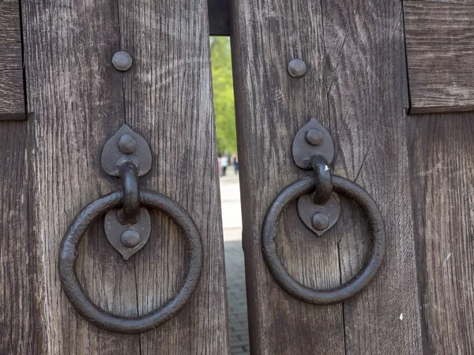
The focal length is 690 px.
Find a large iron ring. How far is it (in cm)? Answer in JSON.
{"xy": [104, 315], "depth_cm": 74.2}
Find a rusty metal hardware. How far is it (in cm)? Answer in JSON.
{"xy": [128, 233], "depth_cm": 76.7}
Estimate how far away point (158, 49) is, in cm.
78.9
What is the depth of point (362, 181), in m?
0.829
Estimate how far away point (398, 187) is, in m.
0.836
